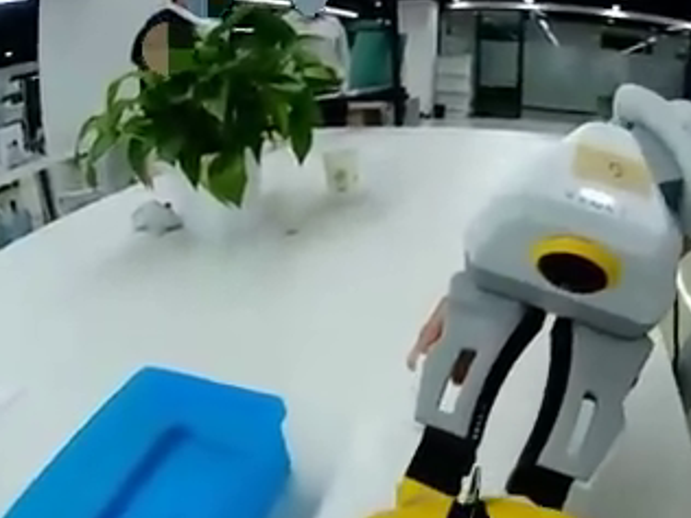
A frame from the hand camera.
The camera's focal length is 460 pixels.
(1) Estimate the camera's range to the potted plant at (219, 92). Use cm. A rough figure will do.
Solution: Looks like 53 centimeters.
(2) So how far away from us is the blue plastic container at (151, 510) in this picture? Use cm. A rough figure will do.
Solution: 24 centimeters.
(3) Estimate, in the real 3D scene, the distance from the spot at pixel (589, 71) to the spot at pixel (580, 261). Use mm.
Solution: It comes to 6330 millimeters.
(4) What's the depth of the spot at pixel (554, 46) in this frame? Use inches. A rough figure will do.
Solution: Its depth is about 204 inches.
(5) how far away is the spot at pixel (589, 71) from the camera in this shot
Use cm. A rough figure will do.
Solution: It's 508 centimeters away.
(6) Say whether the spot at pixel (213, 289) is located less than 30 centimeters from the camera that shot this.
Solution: No.
